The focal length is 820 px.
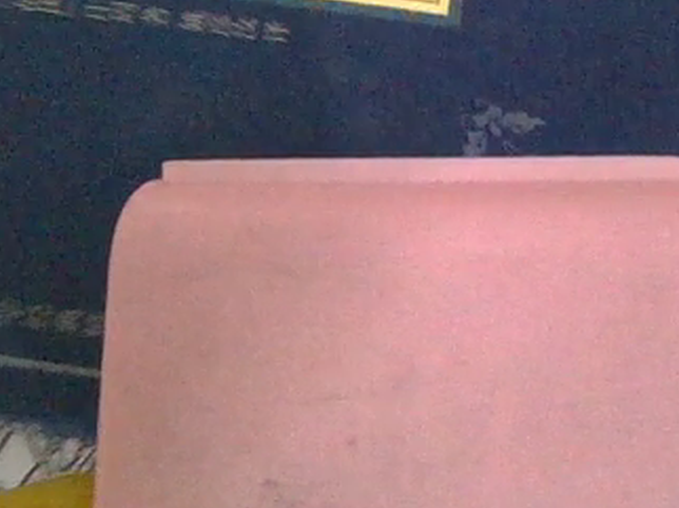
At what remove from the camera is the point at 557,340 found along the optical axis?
0.06m

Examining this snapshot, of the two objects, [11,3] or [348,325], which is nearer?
[348,325]

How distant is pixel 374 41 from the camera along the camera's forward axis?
15.7 centimetres

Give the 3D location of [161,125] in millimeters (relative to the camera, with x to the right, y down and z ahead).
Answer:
(-33, -24, 157)

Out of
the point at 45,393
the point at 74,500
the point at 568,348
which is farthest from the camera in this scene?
the point at 45,393

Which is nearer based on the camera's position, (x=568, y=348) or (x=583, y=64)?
(x=568, y=348)

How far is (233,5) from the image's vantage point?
161mm

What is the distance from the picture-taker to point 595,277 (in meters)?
0.06

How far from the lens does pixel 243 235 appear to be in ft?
0.21

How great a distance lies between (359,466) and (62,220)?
108 millimetres

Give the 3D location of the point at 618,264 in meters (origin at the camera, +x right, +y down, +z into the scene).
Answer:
(0.021, 0.001, 0.059)

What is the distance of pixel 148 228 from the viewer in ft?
0.22

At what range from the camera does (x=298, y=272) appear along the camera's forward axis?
0.209 feet

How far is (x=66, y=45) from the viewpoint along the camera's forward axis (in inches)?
6.36

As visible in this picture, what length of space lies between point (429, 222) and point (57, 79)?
11.9 centimetres

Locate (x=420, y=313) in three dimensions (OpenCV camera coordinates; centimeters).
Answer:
(0.6, 0.4, 6.1)

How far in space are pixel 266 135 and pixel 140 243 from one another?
90mm

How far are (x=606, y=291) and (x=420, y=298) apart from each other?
0.045 feet

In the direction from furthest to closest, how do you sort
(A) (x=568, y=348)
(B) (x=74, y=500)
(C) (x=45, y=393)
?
(C) (x=45, y=393), (B) (x=74, y=500), (A) (x=568, y=348)

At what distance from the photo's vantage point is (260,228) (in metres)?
0.07

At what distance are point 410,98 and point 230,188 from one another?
9.2 cm

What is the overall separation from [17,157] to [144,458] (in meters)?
0.11

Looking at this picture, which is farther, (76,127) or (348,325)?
(76,127)
